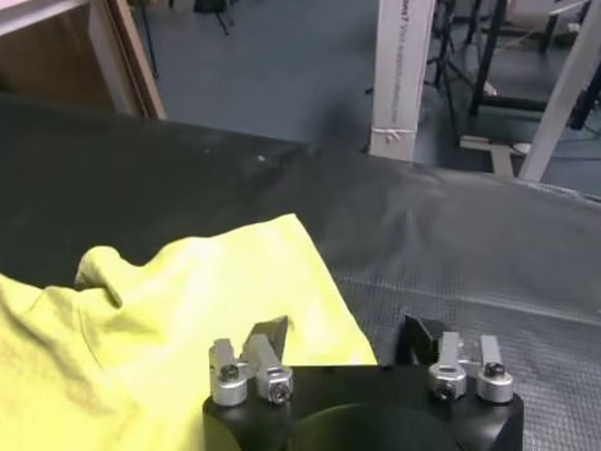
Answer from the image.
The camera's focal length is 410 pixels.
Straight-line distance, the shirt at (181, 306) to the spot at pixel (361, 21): 10.5 ft.
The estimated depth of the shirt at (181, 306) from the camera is 0.7 ft.
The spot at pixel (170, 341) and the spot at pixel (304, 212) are 0.4 ft apart.
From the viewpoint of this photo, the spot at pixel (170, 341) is 0.7 ft away.
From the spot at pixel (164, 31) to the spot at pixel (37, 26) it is 7.3 ft.
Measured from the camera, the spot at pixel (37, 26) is 3.0 ft away.
